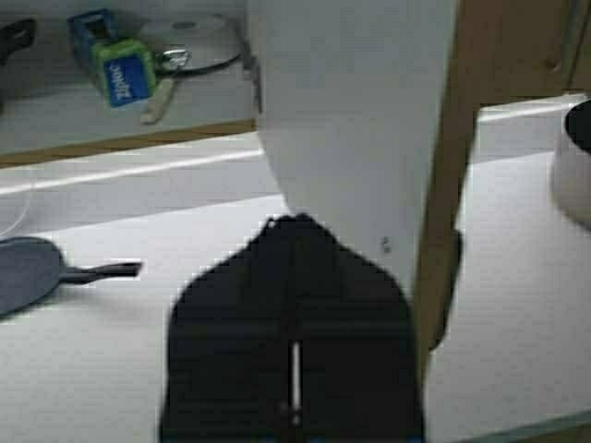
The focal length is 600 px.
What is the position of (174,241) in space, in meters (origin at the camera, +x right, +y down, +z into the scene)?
(-0.243, 0.058, 0.990)

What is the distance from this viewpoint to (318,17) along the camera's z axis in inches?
14.94

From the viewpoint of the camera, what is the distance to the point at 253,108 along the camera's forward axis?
2.131 feet

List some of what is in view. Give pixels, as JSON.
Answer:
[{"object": "glass lid", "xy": [189, 41]}]

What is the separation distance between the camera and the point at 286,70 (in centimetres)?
48.1

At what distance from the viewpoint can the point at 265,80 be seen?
1.865 ft

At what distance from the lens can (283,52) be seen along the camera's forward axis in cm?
48.5

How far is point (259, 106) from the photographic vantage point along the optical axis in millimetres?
612

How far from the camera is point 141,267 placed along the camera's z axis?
2.838 ft

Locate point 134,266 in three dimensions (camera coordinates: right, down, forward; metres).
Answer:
(-0.270, 0.087, 0.867)

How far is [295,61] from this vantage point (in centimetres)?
44.6
